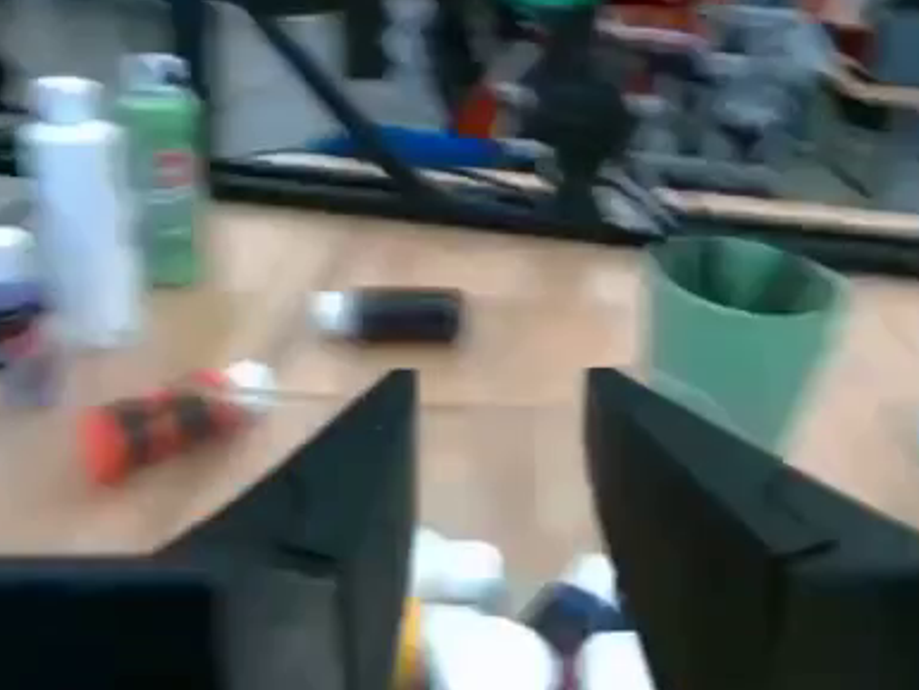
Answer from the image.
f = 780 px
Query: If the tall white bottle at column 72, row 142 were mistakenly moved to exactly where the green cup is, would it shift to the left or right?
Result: right
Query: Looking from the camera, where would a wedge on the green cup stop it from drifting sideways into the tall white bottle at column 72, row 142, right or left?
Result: left
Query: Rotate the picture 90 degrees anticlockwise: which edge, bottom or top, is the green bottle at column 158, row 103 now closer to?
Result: bottom
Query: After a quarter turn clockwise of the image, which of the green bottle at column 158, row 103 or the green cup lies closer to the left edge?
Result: the green cup
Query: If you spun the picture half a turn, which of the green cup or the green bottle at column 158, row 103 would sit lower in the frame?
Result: the green bottle
